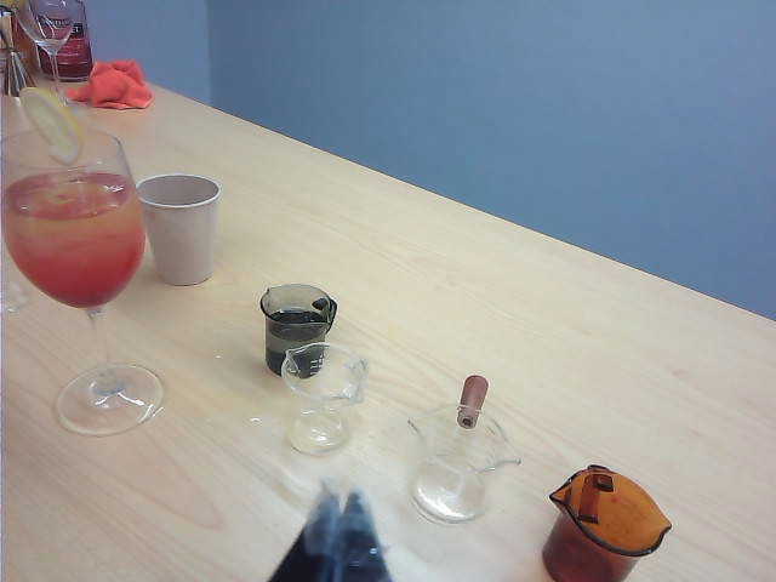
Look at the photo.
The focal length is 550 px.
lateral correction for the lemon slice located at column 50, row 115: Left
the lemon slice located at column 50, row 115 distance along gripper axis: 268mm
